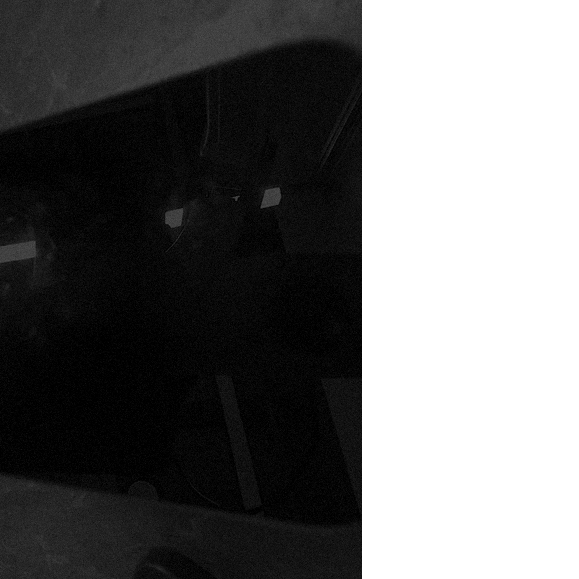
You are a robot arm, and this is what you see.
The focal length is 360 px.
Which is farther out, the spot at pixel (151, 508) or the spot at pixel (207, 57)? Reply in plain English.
The spot at pixel (151, 508) is further away.
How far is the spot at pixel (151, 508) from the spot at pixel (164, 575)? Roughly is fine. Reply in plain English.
Close to 17 mm.
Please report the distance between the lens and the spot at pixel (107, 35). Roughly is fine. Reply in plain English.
85 mm, roughly.
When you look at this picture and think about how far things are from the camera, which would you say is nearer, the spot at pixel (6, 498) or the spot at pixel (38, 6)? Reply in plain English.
The spot at pixel (38, 6), by the look of it.
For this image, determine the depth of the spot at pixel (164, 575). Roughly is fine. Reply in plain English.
The depth is 100 mm.
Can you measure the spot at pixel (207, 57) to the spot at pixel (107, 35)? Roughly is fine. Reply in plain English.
About 25 mm apart.
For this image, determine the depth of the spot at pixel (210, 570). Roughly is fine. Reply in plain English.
Looks like 101 mm.
